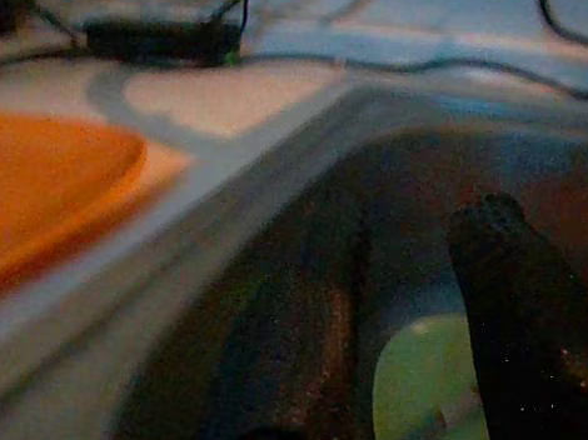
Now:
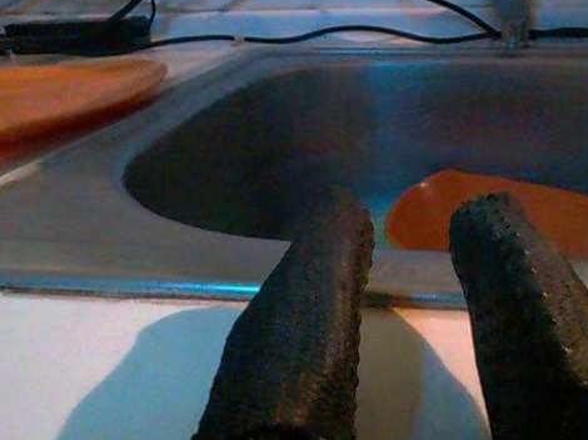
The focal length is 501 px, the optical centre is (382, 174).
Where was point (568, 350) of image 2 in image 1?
on the gripper
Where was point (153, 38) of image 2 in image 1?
[241, 50]
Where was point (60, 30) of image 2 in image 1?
[143, 34]
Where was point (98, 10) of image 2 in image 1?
[190, 5]
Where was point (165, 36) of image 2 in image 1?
[256, 49]
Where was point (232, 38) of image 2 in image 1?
[332, 59]
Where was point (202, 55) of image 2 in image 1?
[293, 86]
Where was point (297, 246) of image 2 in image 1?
on the gripper
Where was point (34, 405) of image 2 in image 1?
out of view
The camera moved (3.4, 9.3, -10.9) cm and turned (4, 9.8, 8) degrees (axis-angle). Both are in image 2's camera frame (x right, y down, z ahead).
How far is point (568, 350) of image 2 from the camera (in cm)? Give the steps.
Same point in image 1: it moves with the camera, so can't triangulate
Depth ≈ 6.3 cm
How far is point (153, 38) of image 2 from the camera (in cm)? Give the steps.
Same point in image 1: (241, 50)
Lens distortion: small
With the camera's turn undone = (241, 50) rotated by (-4, -9.8, -8) degrees = (131, 107)
Shift in y = 107 − 38 = 69 px
Pixels from centre = 107 − 174 = -67 px
Depth = (focal length × move down − pixels from centre × move ahead) / shift = (501 × 9.3 − (-67) × (-10.9)) / 69 = (4659.3 − 730.3) / 69 = 3929 / 69 = 56.9 cm
